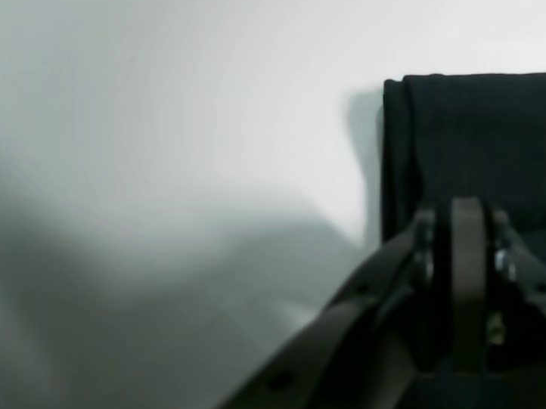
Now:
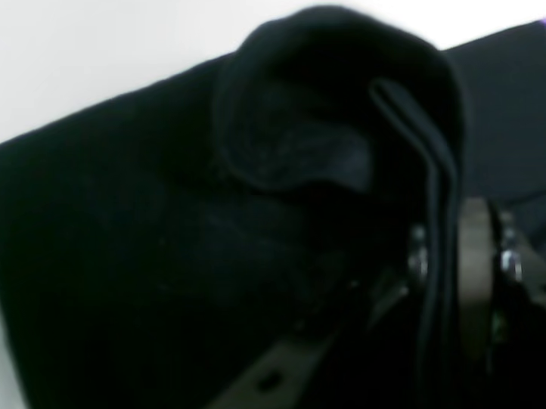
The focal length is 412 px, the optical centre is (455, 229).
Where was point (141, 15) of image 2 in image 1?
out of view
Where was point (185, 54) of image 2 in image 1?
out of view
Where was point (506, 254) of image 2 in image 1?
on the gripper
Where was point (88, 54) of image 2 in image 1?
out of view
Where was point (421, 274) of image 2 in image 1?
on the gripper
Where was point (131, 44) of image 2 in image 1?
out of view
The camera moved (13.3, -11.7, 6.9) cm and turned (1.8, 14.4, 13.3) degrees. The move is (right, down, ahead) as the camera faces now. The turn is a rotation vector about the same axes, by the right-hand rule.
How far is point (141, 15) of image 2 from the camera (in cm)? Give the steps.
Same point in image 1: out of view, so can't triangulate
Estimated depth ≈ 15.8 cm
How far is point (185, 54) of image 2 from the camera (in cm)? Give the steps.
Same point in image 1: out of view, so can't triangulate
Estimated depth ≈ 15.9 cm
